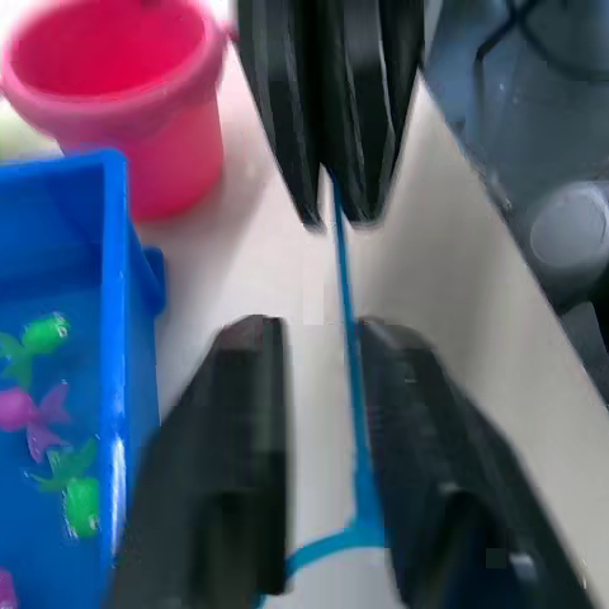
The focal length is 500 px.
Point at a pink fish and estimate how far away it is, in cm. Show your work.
Location: (12, 411)
Edge pixels: (24, 391), (33, 459)
Apparent size = √((33 − 24)² + (459 − 391)²) = 69 px
Physical size ≈ 2.9 cm
Depth = focal length × physical size / apparent size = 500 × 2.9 / 69 = 21.0 cm
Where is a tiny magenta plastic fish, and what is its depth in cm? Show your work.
Location: (45, 335)
Edge pixels: (1, 374), (44, 316)
Apparent size = √((44 − 1)² + (374 − 316)²) = 72 px
Physical size ≈ 3.1 cm
Depth = focal length × physical size / apparent size = 500 × 3.1 / 72 = 21.5 cm
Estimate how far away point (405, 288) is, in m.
0.267
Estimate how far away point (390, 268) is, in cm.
27.4
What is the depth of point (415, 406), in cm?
6.6
